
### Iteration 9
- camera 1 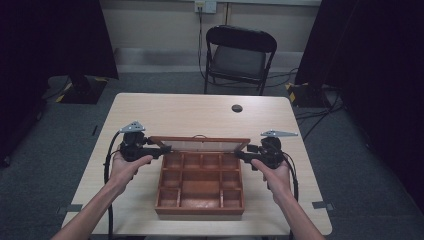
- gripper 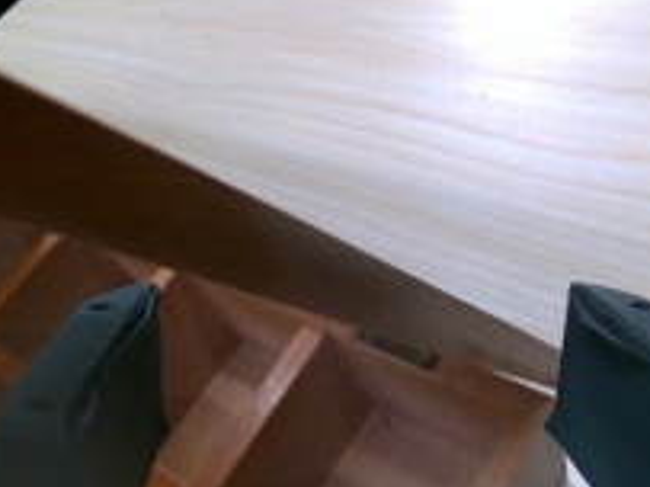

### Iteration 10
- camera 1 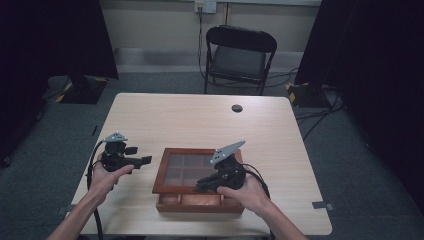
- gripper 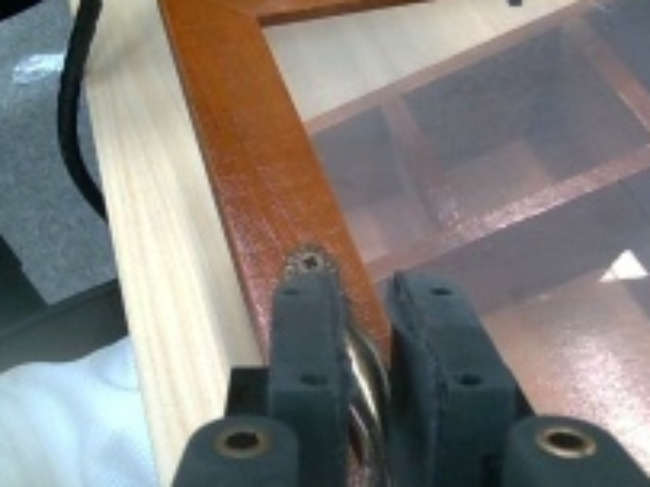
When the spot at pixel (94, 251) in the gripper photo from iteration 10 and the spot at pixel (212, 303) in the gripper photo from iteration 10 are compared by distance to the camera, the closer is the spot at pixel (212, 303) in the gripper photo from iteration 10.
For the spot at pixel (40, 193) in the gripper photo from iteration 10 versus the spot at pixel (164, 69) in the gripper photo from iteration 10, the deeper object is the spot at pixel (40, 193) in the gripper photo from iteration 10.
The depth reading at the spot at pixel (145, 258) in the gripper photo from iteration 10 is 12.1 inches.
